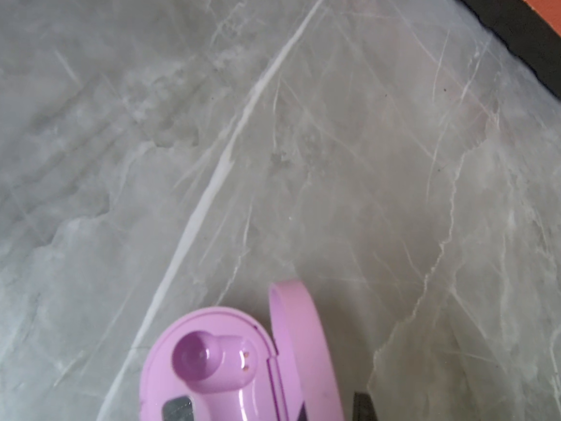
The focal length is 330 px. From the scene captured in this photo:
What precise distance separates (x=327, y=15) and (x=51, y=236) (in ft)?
0.52

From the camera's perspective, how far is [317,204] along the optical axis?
5.77 inches

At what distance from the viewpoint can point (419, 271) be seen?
5.80 inches

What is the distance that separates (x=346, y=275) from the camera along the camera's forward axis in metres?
0.14

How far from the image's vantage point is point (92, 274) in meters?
0.12

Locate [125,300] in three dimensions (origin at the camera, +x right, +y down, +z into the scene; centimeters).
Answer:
(-5.3, 3.0, 12.2)

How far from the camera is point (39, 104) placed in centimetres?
13.5

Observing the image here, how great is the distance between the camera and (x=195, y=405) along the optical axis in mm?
95

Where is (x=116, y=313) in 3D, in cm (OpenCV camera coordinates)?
(-5.5, 3.4, 12.0)

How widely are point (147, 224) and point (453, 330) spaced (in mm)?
140

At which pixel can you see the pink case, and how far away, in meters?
[217, 408], 0.096 meters

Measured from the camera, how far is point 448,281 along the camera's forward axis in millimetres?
149

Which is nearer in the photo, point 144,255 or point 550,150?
point 144,255

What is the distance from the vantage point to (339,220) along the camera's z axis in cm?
14.6

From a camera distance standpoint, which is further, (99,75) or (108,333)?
(99,75)

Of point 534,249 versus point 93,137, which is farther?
point 534,249

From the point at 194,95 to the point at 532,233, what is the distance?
0.19m

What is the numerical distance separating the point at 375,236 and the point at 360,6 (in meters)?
0.12
